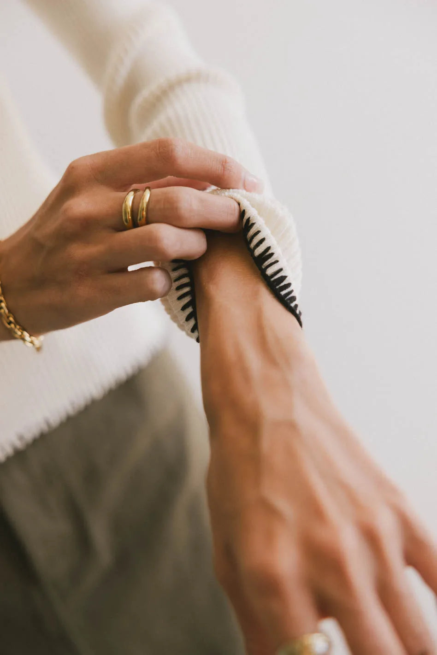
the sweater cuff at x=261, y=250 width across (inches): 3.5
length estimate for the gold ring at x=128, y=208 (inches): 0.8
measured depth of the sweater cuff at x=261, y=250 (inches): 11.8
